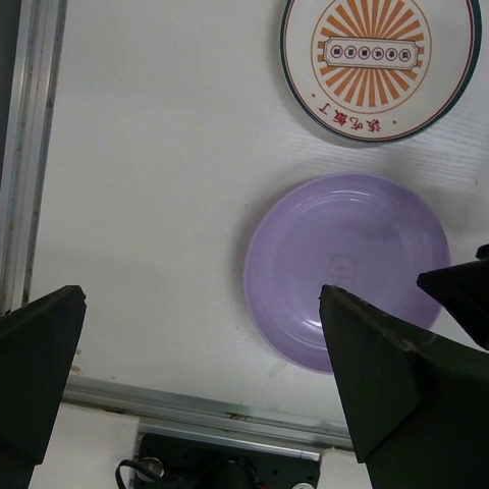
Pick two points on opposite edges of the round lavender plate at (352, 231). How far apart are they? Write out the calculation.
Real size ≈ 19.4 cm
Edges: (250, 309), (439, 223)
Apparent size = sqrt((439 - 250)^2 + (309 - 223)^2) = 208 px
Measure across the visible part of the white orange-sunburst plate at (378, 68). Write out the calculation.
Real size ≈ 16.8 cm
Edges: (285, 71), (473, 71)
Apparent size = 473 - 285 = 188 px
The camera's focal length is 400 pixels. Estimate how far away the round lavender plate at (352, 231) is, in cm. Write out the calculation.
Distance from the camera = focal length * real size / apparent size = 400 * 19.4 / 208 = 37.3 cm
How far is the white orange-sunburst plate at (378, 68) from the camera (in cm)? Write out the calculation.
Distance from the camera = focal length * real size / apparent size = 400 * 16.8 / 188 = 35.7 cm
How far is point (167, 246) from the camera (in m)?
0.396
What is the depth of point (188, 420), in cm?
43.0
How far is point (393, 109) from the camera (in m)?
0.369
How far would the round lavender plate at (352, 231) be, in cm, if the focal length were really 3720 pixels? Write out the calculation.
Distance from the camera = focal length * real size / apparent size = 3720 * 19.4 / 208 = 347.0 cm
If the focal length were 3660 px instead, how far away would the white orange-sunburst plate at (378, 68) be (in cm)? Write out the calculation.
Distance from the camera = focal length * real size / apparent size = 3660 * 16.8 / 188 = 327.1 cm
